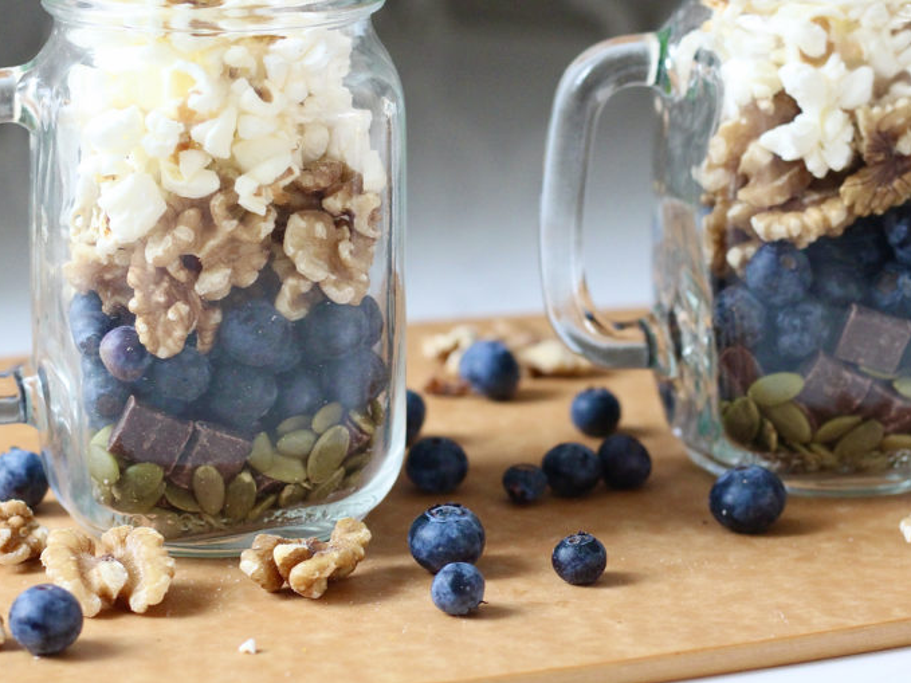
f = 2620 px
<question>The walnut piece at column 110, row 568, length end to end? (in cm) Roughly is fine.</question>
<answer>3 centimeters</answer>
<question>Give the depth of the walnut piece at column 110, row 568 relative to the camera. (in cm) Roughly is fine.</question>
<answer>51 centimeters</answer>
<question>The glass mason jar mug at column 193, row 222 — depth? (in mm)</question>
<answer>513 millimeters</answer>
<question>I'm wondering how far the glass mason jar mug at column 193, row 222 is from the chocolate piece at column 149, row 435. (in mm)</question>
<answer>46 millimeters</answer>
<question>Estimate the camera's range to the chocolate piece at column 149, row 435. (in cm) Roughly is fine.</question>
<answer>53 centimeters</answer>
